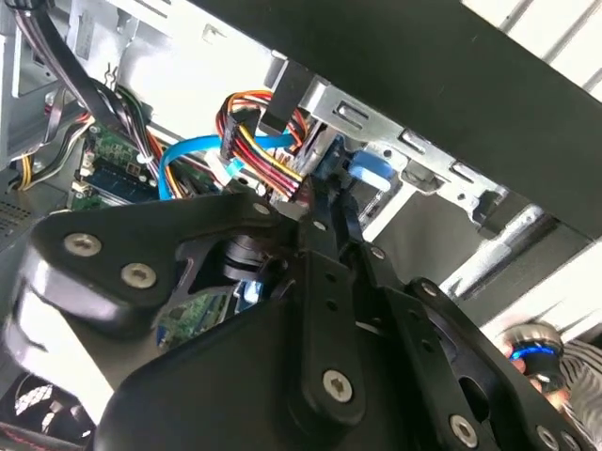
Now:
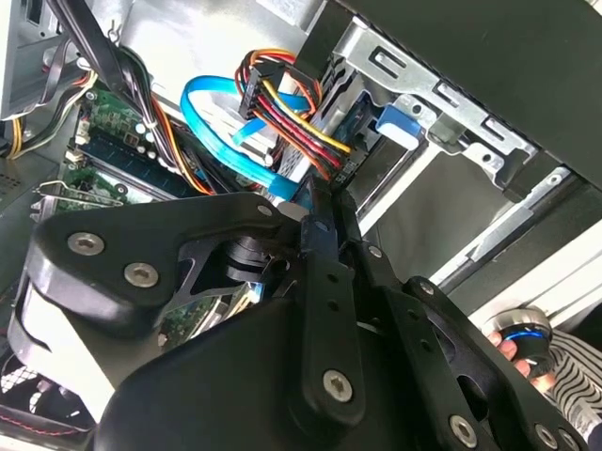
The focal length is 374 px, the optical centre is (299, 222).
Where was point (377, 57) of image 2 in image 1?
[341, 110]
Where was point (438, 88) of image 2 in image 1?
[404, 137]
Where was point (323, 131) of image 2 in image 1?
[300, 172]
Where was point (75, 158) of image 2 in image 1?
[81, 188]
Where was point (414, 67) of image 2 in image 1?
[377, 118]
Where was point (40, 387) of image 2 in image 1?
[53, 408]
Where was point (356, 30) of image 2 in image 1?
[318, 87]
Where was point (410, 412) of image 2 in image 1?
on the gripper
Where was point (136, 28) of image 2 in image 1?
[134, 66]
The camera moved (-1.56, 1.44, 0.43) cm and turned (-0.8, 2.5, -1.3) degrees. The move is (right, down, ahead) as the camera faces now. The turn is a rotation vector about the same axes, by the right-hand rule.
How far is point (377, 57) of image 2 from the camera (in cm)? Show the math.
In image 1: (341, 110)
Lens distortion: small
Corrected for the turn = (341, 110) rotated by (0.8, -2.5, 1.3) degrees = (327, 106)
Shift in x = 327 - 377 = -50 px
Pixels from centre = 327 - 299 = 28 px
Depth = (focal length * move right - pixels from centre * move ahead) / shift = (374 * (-1.56) - 28 * 0.43) / (-50) = (-583.44 - 12.04) / (-50) = -595.48 / (-50) = 11.9 cm
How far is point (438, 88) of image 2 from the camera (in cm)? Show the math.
In image 1: (404, 137)
Lens distortion: small
Corrected for the turn = (404, 137) rotated by (0.8, -2.5, 1.3) degrees = (389, 135)
Shift in x = 389 - 438 = -49 px
Pixels from centre = 389 - 299 = 90 px
Depth = (focal length * move right - pixels from centre * move ahead) / shift = (374 * (-1.56) - 90 * 0.43) / (-49) = (-583.44 - 38.7) / (-49) = -622.14 / (-49) = 12.7 cm
